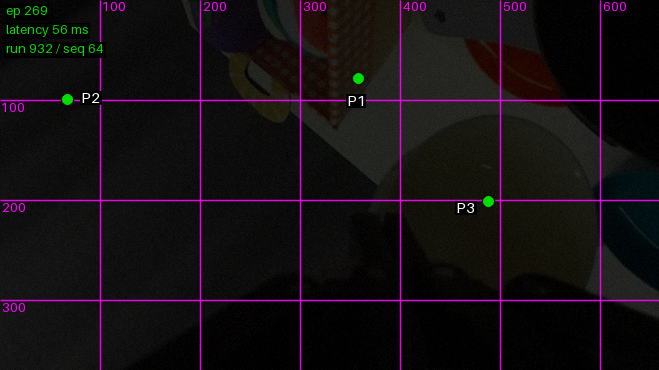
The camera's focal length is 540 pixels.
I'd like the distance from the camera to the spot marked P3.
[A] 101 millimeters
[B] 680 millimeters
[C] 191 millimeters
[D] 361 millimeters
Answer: C
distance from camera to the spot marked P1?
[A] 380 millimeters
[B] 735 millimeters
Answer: A
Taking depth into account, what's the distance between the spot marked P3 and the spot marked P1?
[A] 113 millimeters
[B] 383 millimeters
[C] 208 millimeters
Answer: C
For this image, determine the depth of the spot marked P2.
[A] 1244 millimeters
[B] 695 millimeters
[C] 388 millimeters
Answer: A
